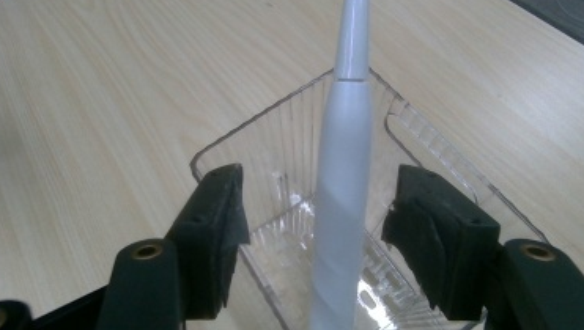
The depth of the spot at pixel (30, 13) is 35.0 cm.
The depth of the electric toothbrush seen at (340, 214) is 14.7 cm.
The depth of the spot at pixel (180, 3) is 35.6 cm.
The depth of the spot at pixel (68, 239) is 23.3 cm.
The depth of the spot at pixel (405, 60) is 31.7 cm.
The depth of the spot at pixel (474, 222) is 7.4 cm.
Of the spot at pixel (452, 110) and the spot at pixel (430, 187), the shallower in depth is the spot at pixel (430, 187).
